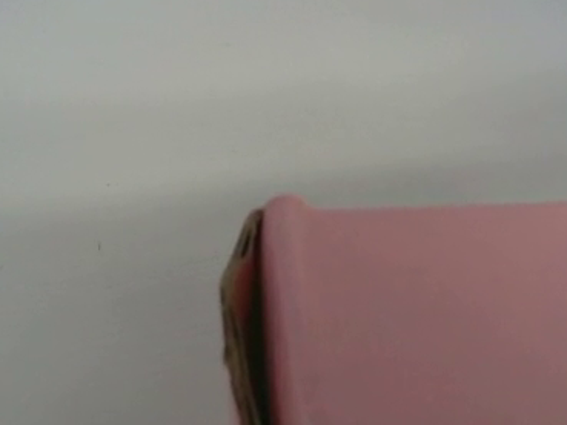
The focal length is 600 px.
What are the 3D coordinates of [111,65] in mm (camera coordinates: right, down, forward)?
(-97, -83, 349)

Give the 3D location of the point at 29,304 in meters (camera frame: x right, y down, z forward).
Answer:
(-0.106, 0.039, 0.251)

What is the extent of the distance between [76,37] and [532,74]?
0.295 meters

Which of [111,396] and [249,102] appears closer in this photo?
[111,396]

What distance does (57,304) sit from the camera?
253mm

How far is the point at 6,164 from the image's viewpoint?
29.4cm

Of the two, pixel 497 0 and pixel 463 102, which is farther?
pixel 497 0

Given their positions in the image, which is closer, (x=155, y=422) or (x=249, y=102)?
(x=155, y=422)

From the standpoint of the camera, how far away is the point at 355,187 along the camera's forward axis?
324 millimetres

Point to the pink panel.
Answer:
(526,422)

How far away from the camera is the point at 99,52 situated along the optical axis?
354 millimetres

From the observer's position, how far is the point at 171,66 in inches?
14.07

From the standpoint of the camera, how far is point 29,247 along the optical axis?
26.8 centimetres

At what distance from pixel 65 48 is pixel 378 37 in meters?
0.197

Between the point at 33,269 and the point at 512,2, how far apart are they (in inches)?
15.49

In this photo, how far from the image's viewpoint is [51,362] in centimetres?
23.7

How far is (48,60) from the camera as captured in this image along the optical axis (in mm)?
343

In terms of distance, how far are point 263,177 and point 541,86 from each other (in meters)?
0.216
